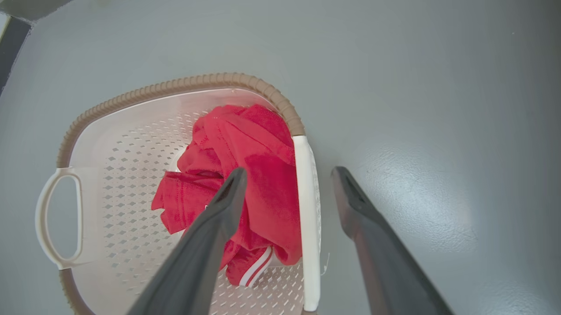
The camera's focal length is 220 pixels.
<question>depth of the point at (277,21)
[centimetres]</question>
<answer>31.3 cm</answer>
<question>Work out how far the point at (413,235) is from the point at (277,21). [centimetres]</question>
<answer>33.5 cm</answer>
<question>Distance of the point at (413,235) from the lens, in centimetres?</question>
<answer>24.2 cm</answer>
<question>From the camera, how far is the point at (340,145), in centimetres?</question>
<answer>27.2 cm</answer>
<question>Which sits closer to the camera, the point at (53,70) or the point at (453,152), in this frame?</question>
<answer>the point at (453,152)</answer>
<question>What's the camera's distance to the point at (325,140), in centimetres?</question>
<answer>27.8 cm</answer>
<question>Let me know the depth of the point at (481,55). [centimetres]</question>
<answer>22.9 cm</answer>
